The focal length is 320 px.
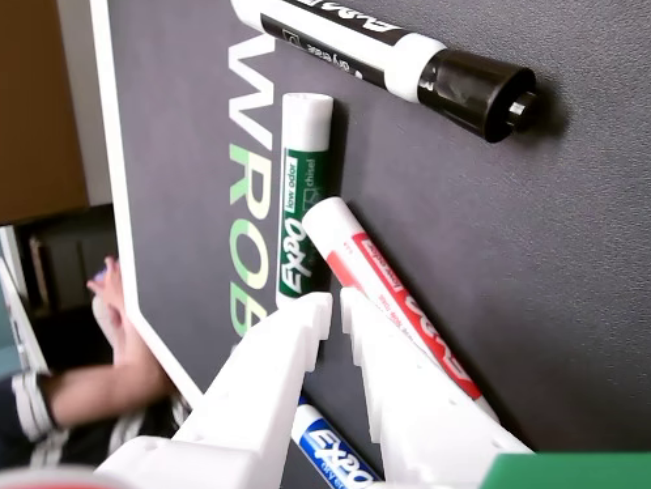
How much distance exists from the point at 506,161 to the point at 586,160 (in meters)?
0.016

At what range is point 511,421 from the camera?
111mm

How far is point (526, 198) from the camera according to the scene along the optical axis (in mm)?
87

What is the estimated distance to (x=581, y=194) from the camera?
79 millimetres

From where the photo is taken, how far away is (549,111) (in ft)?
0.261

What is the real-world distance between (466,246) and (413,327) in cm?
3.4

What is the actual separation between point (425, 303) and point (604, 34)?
0.087m

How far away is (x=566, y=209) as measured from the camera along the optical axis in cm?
8.2

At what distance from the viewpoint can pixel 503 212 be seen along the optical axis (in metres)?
0.091

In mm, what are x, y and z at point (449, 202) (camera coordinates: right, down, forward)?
(38, -13, 101)

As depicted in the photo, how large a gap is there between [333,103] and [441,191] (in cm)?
5.5

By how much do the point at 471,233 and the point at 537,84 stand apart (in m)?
0.042

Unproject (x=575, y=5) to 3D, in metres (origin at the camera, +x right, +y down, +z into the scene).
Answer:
(0.055, -0.052, 0.069)

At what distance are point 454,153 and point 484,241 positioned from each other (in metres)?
0.027

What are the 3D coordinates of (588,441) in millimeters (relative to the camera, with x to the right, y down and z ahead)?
(71, 53, 96)

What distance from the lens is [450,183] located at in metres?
0.099

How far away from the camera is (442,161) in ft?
0.324

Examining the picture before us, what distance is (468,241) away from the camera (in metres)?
0.101
